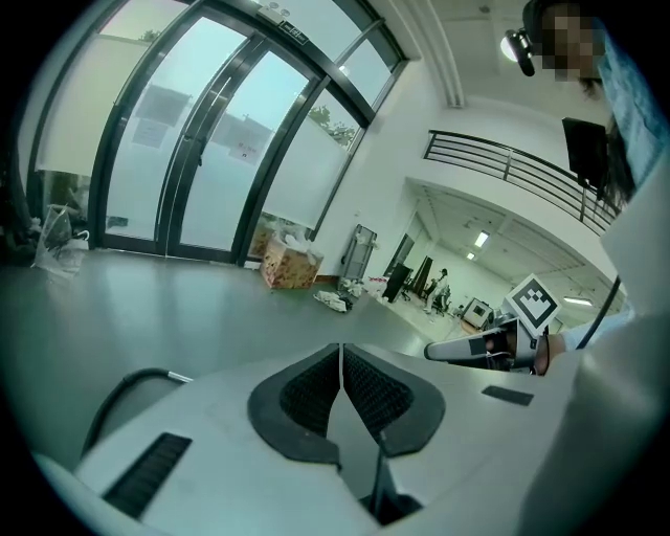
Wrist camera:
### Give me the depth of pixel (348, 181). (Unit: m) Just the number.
2.02

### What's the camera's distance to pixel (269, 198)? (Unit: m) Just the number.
1.62

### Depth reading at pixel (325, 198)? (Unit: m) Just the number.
2.14

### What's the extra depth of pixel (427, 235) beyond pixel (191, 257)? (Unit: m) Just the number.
4.93

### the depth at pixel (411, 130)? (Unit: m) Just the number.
2.09

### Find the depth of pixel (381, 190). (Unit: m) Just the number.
2.42

